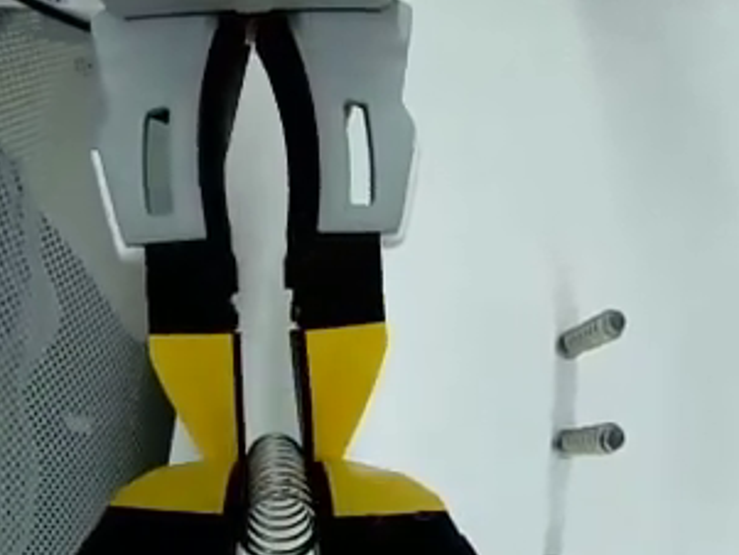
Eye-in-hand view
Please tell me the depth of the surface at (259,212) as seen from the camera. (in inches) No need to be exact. 12 inches
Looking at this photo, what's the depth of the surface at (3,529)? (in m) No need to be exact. 0.19 meters
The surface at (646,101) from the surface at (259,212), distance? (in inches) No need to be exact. 13 inches
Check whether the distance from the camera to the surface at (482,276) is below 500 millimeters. yes
